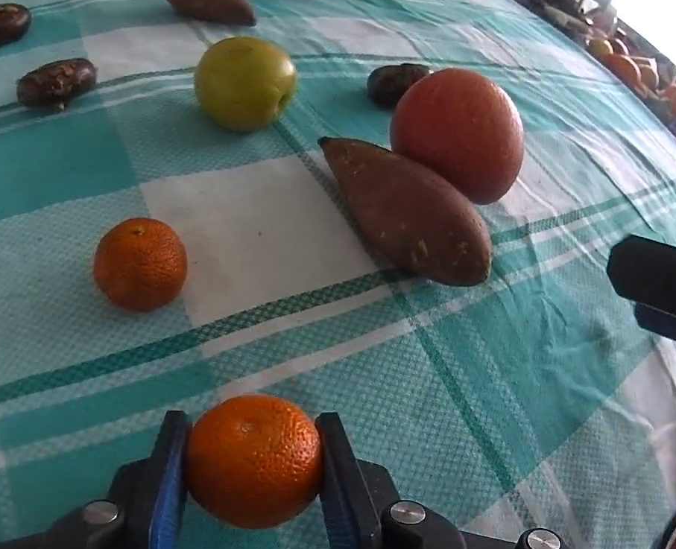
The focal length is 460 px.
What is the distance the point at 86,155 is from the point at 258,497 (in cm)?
17.3

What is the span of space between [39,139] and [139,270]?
119mm

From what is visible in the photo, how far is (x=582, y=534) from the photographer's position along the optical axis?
14.1 centimetres

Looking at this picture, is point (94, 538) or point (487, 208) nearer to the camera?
point (94, 538)

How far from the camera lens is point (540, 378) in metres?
0.18

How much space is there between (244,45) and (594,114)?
38.8 cm

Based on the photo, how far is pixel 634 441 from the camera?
176 mm

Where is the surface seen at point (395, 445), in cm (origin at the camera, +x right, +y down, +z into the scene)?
(2.1, 5.6, 14.5)

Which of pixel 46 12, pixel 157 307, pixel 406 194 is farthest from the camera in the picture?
pixel 46 12

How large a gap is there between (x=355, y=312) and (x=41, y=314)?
0.12 metres

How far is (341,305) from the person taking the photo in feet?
0.57

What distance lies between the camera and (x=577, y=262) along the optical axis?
24.0 centimetres

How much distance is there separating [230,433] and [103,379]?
0.06 metres

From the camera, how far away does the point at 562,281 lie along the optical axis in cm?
22.5

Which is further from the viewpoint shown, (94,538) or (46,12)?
(46,12)

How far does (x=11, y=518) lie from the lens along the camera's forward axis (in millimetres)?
94

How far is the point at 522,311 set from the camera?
199mm

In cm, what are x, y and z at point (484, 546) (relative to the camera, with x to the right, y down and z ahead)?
(3.1, 5.0, 7.4)

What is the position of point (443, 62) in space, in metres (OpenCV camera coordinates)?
(0.097, -0.180, 0.359)

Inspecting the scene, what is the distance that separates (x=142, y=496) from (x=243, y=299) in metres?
0.10

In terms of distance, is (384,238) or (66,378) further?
(384,238)

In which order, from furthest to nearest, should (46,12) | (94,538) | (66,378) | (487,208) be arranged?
(46,12)
(487,208)
(66,378)
(94,538)

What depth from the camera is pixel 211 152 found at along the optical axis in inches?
8.15
